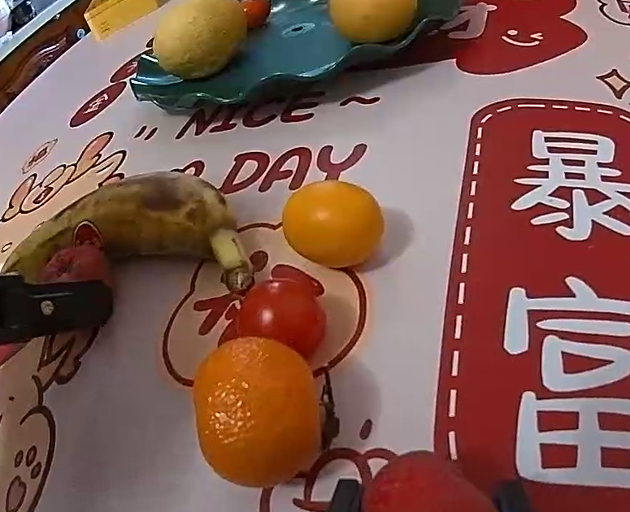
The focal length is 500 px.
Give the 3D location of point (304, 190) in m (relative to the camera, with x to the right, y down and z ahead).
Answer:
(-0.004, -0.023, 0.176)

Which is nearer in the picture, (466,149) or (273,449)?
(273,449)

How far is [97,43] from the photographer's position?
1.988 feet

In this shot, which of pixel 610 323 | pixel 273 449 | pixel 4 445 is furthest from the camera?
pixel 4 445

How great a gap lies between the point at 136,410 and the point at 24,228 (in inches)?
8.01

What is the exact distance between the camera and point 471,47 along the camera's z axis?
10.98 inches

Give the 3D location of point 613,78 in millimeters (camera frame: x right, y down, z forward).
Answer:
(154, -107, 227)

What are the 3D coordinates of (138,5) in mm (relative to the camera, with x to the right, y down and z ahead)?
(-260, -356, 603)

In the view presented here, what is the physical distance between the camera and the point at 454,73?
259mm

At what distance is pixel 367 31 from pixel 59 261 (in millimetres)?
206

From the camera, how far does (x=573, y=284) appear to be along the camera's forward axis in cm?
14.9

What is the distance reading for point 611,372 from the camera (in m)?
0.124

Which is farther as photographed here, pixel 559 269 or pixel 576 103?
pixel 576 103

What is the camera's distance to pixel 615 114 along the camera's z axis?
0.205m

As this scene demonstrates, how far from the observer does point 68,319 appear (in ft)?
0.550

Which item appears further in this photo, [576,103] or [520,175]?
[576,103]

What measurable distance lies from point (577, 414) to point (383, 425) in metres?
0.057

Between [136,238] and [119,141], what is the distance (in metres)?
0.157

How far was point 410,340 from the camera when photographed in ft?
0.502

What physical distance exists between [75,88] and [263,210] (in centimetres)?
40.0

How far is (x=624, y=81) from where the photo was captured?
0.732 feet

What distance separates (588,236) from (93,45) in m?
0.679

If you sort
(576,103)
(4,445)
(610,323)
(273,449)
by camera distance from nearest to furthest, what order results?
(273,449)
(610,323)
(4,445)
(576,103)
